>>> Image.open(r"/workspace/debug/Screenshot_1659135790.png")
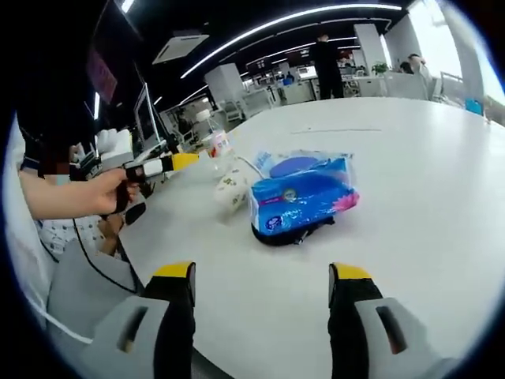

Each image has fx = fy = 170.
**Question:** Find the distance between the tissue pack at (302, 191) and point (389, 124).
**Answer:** 42.6 cm

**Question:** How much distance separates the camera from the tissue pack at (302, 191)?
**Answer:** 21.1 cm

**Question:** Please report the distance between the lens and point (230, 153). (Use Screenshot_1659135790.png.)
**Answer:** 39.4 cm

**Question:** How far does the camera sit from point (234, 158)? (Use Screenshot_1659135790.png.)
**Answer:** 40.8 cm

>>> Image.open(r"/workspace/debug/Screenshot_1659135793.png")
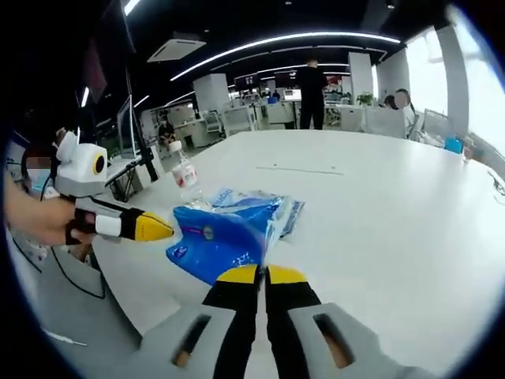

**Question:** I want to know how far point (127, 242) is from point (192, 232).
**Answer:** 32.7 cm

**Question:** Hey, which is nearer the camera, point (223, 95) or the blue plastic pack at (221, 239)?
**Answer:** The blue plastic pack at (221, 239)

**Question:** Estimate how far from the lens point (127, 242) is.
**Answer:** 32.8 cm

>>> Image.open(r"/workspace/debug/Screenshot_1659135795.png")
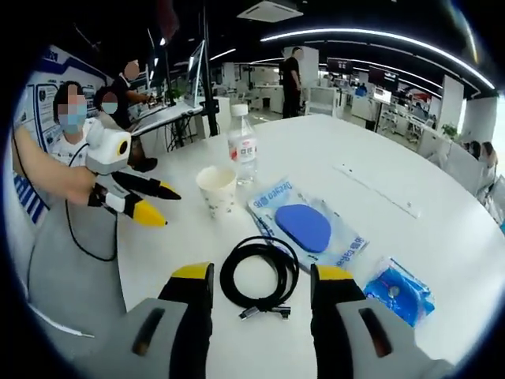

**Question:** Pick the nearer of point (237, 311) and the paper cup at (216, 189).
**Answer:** Point (237, 311)

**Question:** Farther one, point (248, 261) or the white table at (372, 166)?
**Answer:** The white table at (372, 166)

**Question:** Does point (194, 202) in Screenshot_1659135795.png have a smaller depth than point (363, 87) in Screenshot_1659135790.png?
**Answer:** Yep

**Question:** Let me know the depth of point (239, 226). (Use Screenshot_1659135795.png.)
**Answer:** 28.8 cm

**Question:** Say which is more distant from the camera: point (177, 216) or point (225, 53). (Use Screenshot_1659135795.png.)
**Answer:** Point (225, 53)

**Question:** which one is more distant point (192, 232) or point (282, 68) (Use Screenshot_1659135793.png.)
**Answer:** Point (282, 68)

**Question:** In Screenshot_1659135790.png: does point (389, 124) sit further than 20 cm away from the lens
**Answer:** Yep

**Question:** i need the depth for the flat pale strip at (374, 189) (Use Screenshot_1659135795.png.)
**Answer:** 35.2 cm

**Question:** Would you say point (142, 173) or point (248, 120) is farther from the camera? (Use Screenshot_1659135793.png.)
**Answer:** Point (248, 120)

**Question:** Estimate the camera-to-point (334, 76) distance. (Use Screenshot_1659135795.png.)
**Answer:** 264.4 cm

